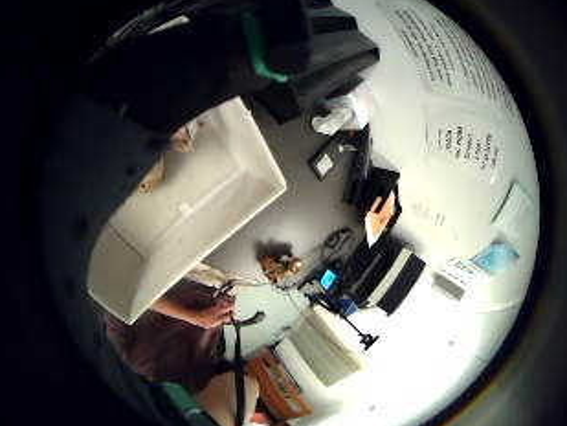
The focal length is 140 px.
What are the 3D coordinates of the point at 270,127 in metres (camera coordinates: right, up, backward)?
(-0.037, 0.231, -0.334)

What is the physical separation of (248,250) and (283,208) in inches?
6.99

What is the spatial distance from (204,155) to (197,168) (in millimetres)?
32

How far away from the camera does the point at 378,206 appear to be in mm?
487

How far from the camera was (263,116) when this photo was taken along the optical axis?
31.2cm

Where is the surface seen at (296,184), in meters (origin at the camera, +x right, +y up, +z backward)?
(0.040, 0.090, -0.431)

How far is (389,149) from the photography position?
0.43 metres

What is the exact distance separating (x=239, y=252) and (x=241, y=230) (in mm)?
79

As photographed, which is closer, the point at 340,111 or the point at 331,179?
the point at 340,111

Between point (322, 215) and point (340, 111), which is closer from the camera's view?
point (340, 111)

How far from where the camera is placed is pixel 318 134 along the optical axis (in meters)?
0.40

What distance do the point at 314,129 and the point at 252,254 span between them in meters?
0.45

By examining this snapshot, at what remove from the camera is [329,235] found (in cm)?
59.1

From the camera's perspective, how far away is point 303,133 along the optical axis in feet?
1.24

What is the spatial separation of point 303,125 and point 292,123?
0.04 m

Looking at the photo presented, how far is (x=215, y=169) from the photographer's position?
0.923ft

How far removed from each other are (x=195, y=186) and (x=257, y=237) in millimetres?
242

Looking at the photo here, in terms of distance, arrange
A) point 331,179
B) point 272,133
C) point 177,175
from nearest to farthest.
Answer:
point 177,175
point 272,133
point 331,179

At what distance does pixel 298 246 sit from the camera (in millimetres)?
528

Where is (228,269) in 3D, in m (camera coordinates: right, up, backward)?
(-0.183, -0.188, -0.428)

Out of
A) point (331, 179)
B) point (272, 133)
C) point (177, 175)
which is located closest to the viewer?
point (177, 175)

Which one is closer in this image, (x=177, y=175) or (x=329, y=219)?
(x=177, y=175)

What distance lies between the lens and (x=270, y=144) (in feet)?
1.15
